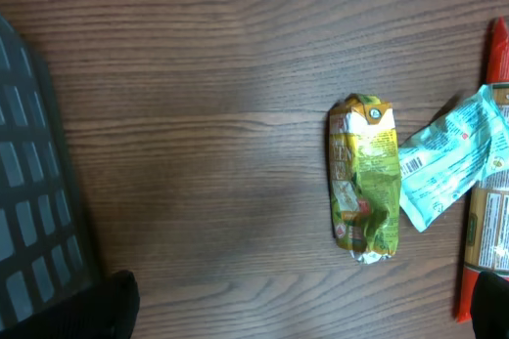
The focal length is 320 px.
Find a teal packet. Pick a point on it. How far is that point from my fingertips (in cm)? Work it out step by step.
Where the fingertips would meet: at (297, 289), depth ≈ 9.5 cm
Teal packet: at (462, 148), depth ≈ 29.5 cm
Ahead = object depth − fingertip depth = 29.5 − 9.5 = 20.0 cm
Right of the fingertips ≈ 15.2 cm
Down from the fingertips ≈ -6.1 cm
Straight-line distance = √(ahead² + right² + down²) = √(20.0² + 15.2² + (-6.1)²) = 25.9 cm
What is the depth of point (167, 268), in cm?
29.9
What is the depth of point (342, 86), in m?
0.298
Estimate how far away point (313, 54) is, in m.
0.291
